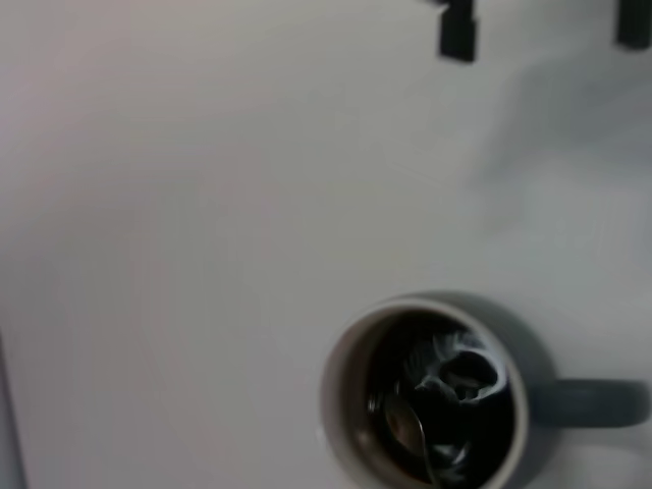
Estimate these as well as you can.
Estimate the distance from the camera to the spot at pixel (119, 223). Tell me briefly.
I'd say 42.1 cm.

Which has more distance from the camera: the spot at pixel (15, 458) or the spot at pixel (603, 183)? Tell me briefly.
The more distant is the spot at pixel (15, 458).

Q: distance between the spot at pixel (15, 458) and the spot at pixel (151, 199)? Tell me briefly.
approx 20.4 cm

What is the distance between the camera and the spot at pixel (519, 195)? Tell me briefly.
Maybe 30.8 cm.

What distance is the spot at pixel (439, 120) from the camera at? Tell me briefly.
33.1 cm, roughly.

